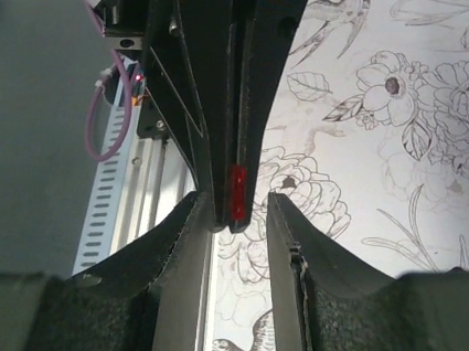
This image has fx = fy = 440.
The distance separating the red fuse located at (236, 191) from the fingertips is 1.8 cm.
